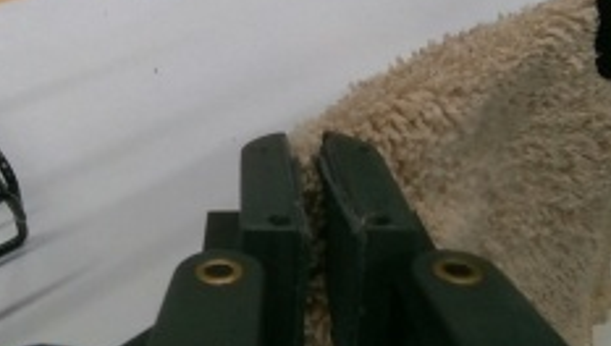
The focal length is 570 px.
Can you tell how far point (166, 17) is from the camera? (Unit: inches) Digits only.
14
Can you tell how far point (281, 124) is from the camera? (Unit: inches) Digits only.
12
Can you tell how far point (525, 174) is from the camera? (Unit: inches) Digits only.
5
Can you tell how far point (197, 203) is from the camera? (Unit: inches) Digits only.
10
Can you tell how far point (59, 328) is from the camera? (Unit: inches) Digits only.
8
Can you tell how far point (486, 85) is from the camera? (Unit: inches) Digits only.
5
